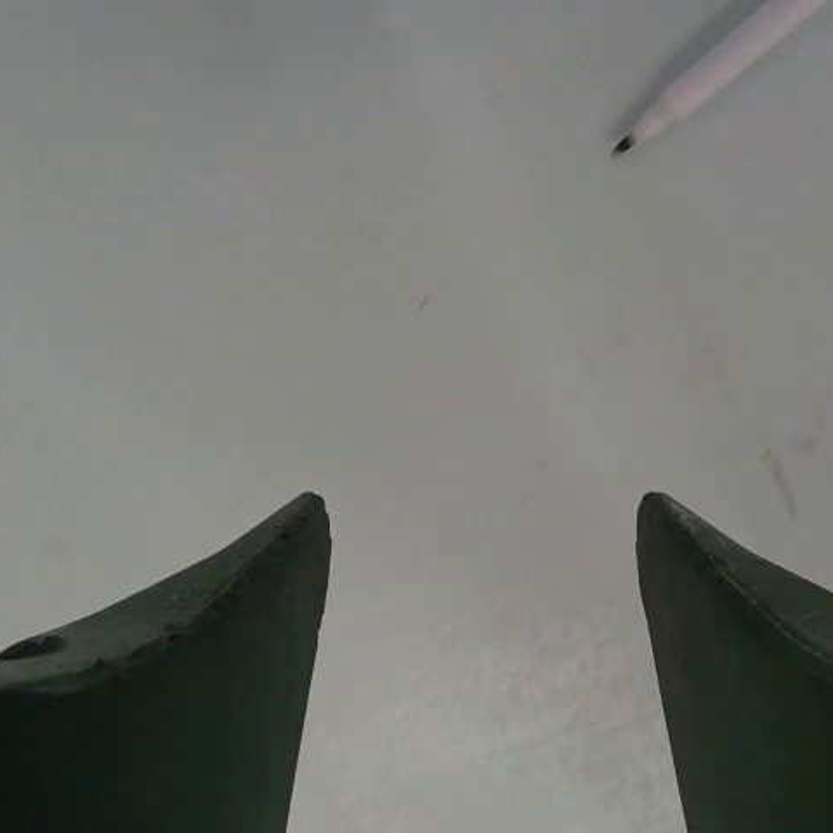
finger-to-bare pen at pixel column 719, row 65 gap: 0.135 metres
